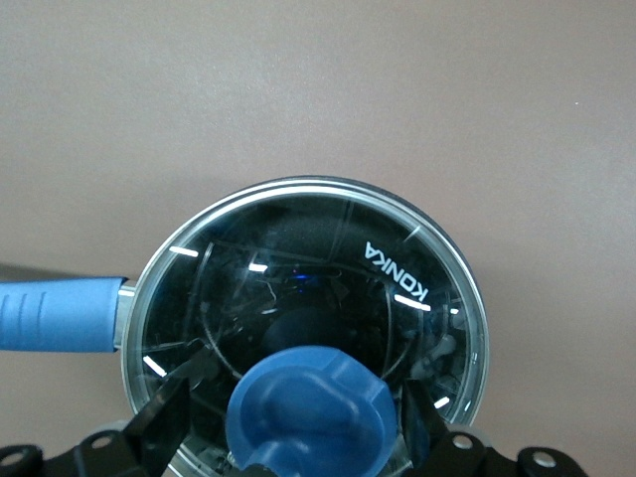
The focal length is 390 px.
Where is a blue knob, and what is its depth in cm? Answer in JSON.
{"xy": [311, 408], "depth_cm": 13.2}
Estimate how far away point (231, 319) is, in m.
0.174
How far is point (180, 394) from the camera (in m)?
0.142
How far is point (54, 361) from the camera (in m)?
0.269
